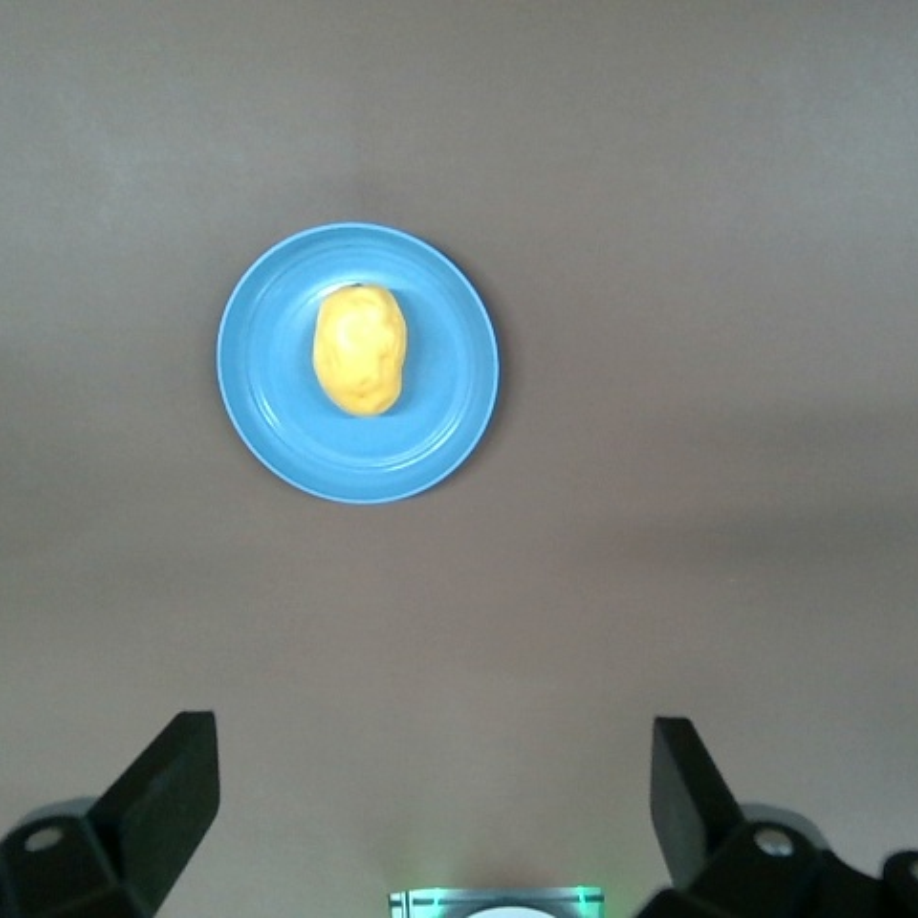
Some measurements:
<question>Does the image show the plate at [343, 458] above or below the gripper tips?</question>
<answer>Above.</answer>
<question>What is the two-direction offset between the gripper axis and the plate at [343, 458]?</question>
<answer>96 mm to the left, 17 mm up.</answer>
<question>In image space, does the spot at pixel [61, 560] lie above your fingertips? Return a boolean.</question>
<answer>True.</answer>
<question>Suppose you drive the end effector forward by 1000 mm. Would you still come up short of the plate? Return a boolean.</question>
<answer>False</answer>
